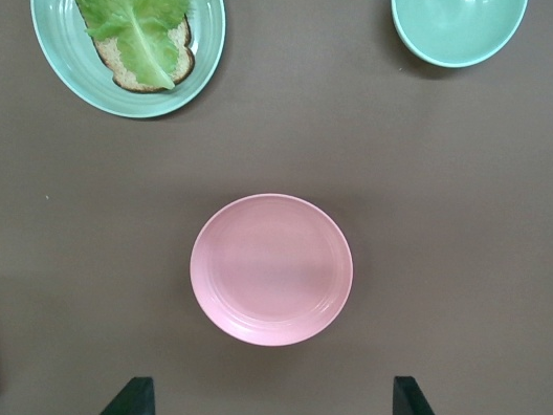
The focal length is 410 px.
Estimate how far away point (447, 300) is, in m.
0.535
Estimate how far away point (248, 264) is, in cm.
51.8
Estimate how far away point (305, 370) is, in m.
0.561
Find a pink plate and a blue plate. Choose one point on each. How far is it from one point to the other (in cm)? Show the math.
Pink plate: pixel (272, 266), depth: about 51.9 cm
Blue plate: pixel (68, 48), depth: about 44.0 cm
Offset across the image: about 32.8 cm
Depth offset = 51.9 - 44.0 = 7.9 cm
Total distance = sqrt(offset across the image^2 + depth offset^2) = sqrt(32.8^2 + 7.9^2) = 33.7 cm
